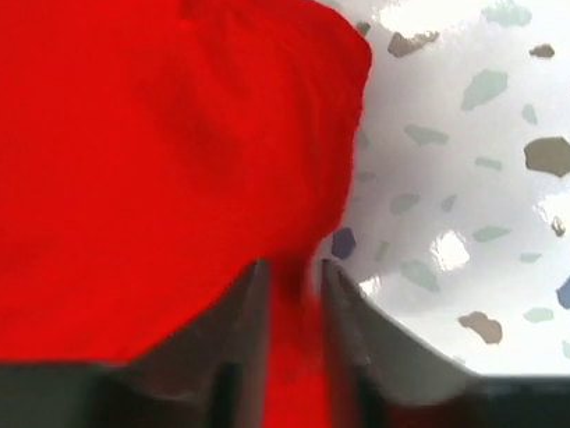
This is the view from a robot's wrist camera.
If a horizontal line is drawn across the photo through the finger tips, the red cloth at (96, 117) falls above it.
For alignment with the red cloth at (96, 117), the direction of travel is left.
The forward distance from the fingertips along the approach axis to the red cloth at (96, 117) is 12.5 centimetres.
